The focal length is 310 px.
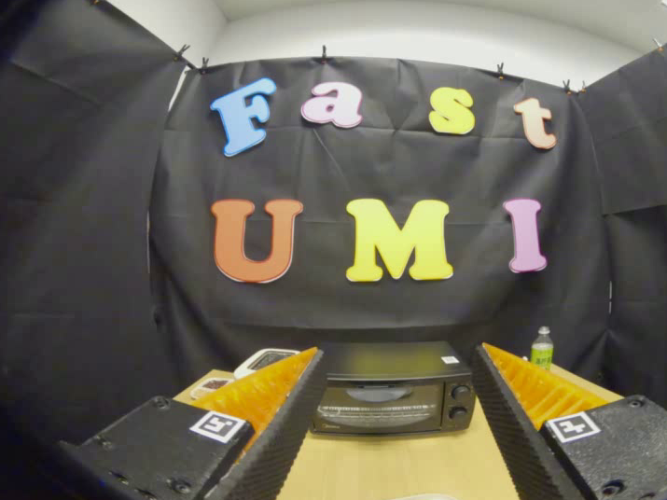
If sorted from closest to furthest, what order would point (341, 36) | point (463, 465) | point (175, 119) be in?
point (463, 465) < point (175, 119) < point (341, 36)

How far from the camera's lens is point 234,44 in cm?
121.1

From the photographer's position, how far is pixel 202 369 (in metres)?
0.956

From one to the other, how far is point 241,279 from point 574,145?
1.453m

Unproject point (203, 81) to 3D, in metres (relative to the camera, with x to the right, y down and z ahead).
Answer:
(-0.653, -0.850, 1.104)

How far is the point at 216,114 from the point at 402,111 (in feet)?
2.496

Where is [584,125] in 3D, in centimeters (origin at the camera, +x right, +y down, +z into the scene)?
(111.1, -67.3, 93.2)

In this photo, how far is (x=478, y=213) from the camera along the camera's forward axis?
96.8 centimetres

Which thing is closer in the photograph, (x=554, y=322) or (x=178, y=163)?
(x=554, y=322)

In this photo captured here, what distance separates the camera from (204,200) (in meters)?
1.028

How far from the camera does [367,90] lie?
1.074 metres

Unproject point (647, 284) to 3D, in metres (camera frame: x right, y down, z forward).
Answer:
(1.090, 0.163, 0.639)

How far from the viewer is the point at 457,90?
1.046 metres

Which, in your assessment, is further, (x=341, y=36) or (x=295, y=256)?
(x=341, y=36)

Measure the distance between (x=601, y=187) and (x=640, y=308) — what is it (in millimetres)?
611

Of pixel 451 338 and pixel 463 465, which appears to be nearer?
pixel 463 465

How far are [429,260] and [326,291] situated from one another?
34.6cm

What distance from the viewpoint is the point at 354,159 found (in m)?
1.032

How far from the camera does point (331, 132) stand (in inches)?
41.38

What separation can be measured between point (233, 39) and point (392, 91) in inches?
40.49

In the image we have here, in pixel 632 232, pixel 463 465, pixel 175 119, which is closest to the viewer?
pixel 463 465

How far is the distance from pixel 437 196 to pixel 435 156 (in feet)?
0.593

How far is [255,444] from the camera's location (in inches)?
2.82
